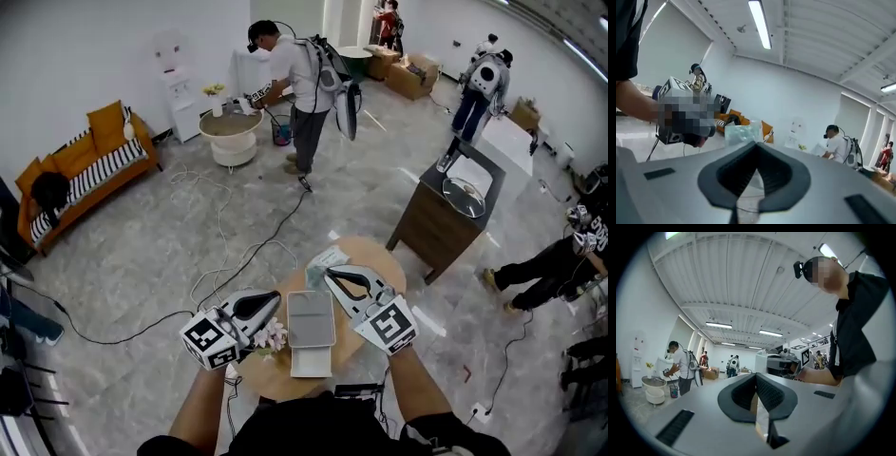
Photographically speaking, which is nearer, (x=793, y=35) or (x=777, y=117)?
(x=793, y=35)

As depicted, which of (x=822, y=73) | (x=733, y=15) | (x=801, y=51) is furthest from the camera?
(x=822, y=73)

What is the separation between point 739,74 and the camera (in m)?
3.21

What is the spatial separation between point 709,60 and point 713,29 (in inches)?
37.61

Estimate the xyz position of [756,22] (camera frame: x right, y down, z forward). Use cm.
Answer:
(-0.5, -150.5, 114.1)

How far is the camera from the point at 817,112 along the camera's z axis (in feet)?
8.33

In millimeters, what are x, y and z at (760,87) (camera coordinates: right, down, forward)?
(161, -808, 3011)

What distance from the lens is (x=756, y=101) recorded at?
305.1 centimetres

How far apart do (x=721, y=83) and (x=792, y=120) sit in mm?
2892

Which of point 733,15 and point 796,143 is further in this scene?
point 796,143

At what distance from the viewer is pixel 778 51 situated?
7.751ft

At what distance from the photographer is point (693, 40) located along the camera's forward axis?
179.1 cm

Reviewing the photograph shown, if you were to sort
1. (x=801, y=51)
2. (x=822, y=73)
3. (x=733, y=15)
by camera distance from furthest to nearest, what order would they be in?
(x=822, y=73) > (x=801, y=51) > (x=733, y=15)

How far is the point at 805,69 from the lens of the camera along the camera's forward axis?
97.18 inches

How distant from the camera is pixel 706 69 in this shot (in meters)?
2.57

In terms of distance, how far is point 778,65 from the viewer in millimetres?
2852

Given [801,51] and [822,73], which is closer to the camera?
[801,51]

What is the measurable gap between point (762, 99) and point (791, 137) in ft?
4.75

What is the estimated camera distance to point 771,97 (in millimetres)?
2919

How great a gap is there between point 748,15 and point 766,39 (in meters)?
0.69

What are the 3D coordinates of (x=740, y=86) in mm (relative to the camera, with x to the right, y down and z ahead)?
(-581, -927, 3206)

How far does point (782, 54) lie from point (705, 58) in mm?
2288

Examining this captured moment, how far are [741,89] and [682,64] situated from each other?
2006 millimetres
